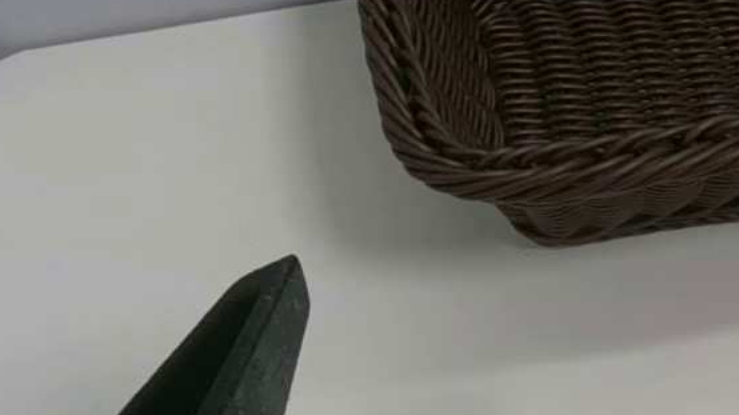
> Is the camera more than 570 millimetres away from the spot at pixel [354, 172]? Write 1 for yes and 0 for no.
0
> If you measured straight from the spot at pixel [150, 247] to the spot at pixel [599, 123] with a ruler, what would you get, in mm? Just the number.
200
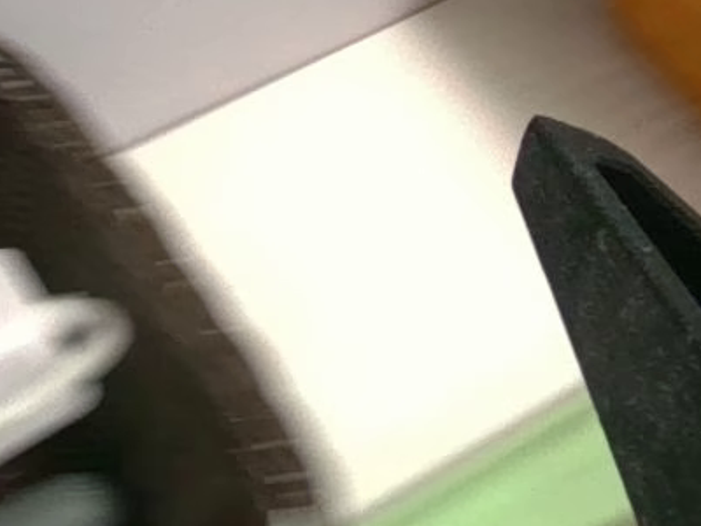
> Is the camera more than 200 millimetres away from the spot at pixel [672, 260]? Write 1 for yes and 0 for no.
0
> If you measured straight from the spot at pixel [500, 456] to the spot at pixel [431, 99] with a ruler, what would you get, in mm? Just the number.
147
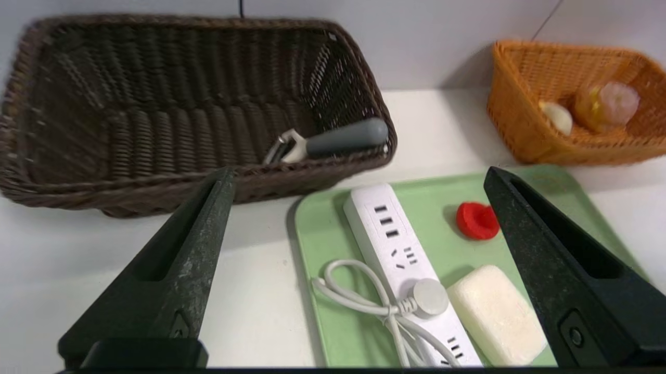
> Is the camera more than 130 millimetres away from the spot at pixel [409, 267]? Write 1 for yes and 0 for no.
1
> If you measured straight from the spot at pixel [120, 187] to the spot at pixel [610, 31] with a ruler, what would you get, in mm? Just the number.
673
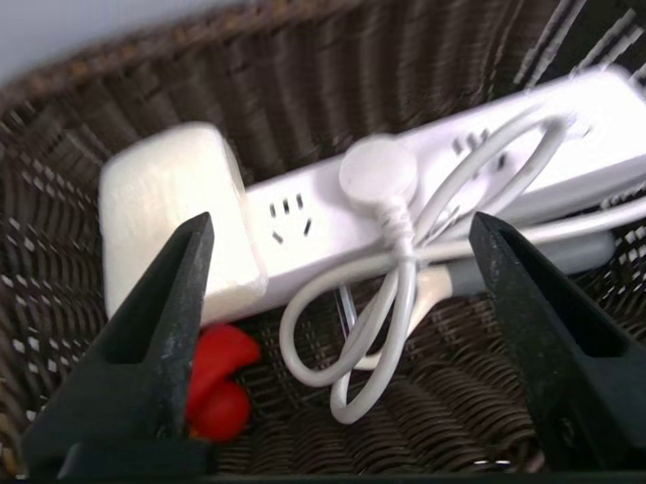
> Is the camera more than 400 millimetres away from the spot at pixel [64, 278]? Write 1 for yes and 0 for no.
0
> If you measured straight from the spot at pixel [626, 308] to the spot at pixel [21, 152] with a ruler, what would you get, in mm? Just the number.
278
